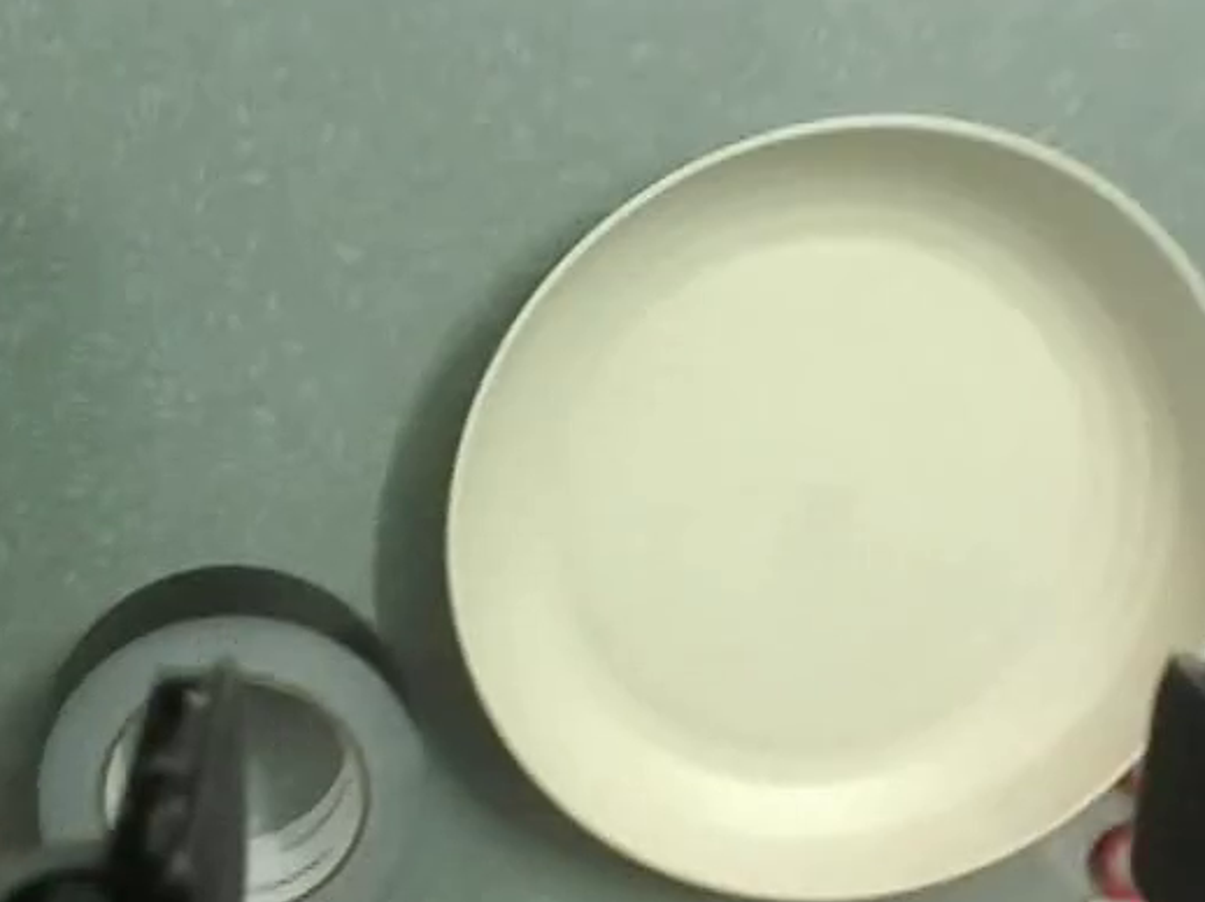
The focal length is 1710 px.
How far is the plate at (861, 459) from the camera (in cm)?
51.8
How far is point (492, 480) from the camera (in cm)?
52.8
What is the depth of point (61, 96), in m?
0.512
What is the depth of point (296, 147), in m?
0.520
